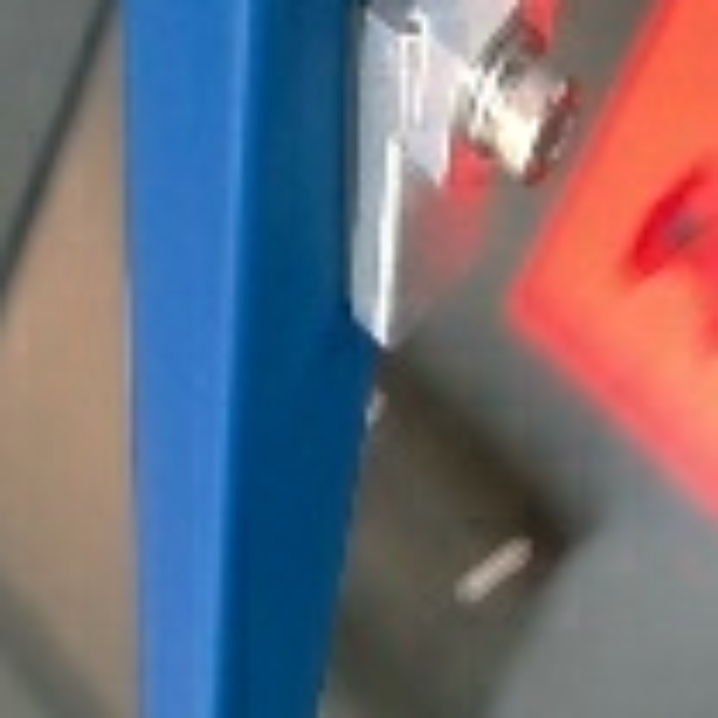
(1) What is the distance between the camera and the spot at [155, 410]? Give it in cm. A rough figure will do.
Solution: 15 cm
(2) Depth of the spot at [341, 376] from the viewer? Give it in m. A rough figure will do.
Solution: 0.15 m
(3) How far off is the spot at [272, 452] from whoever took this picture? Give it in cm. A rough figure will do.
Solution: 15 cm
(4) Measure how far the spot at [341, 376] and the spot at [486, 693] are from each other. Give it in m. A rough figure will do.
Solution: 0.32 m
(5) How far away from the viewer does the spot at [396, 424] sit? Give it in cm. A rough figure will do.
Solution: 46 cm
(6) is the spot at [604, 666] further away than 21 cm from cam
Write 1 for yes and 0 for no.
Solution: 1
